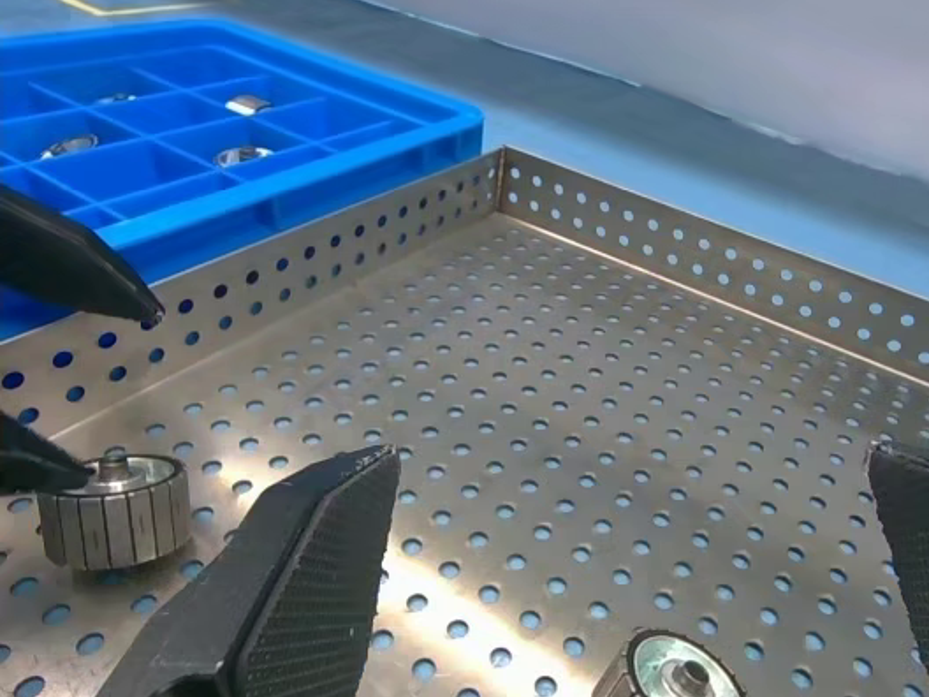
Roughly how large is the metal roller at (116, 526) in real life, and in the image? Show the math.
Actual size ≈ 3.3 cm
Edges: (108, 456), (121, 568)
Size in pixels = √((121 − 108)² + (568 − 456)²) = 113 px
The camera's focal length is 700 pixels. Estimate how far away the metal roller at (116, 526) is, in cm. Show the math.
Depth = focal length × actual size / size in pixels = 700 × 3.3 / 113 = 20.4 cm
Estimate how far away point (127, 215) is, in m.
0.322
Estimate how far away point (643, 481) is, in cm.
27.5
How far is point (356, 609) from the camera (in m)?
0.083
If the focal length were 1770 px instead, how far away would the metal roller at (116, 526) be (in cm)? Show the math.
Depth = focal length × actual size / size in pixels = 1770 × 3.3 / 113 = 51.7 cm
